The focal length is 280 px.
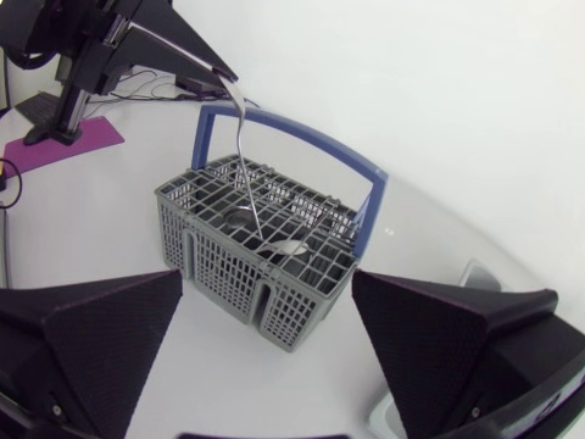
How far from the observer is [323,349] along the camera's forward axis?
0.309m

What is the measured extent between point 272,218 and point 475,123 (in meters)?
0.615

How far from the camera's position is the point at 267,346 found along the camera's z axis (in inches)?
11.70

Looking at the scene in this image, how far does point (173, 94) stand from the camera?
974 mm

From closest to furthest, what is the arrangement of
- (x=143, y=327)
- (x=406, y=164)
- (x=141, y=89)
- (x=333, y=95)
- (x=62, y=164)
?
(x=143, y=327), (x=62, y=164), (x=406, y=164), (x=333, y=95), (x=141, y=89)

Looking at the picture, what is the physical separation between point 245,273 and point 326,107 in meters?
0.728

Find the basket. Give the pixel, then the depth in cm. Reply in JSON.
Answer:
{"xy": [256, 264], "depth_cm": 24.2}

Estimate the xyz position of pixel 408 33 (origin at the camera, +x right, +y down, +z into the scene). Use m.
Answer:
(0.327, -0.491, 0.576)

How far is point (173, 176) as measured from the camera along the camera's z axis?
521 mm

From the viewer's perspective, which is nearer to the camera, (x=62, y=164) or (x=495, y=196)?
(x=62, y=164)

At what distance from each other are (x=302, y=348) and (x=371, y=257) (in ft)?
0.717

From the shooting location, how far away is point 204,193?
299 millimetres

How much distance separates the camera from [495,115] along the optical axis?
52.0cm

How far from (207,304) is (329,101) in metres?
0.731

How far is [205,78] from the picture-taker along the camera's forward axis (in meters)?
0.143

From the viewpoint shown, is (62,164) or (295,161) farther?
(295,161)

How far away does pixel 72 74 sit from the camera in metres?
0.106

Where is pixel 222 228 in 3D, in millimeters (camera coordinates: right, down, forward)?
(-67, 9, 260)
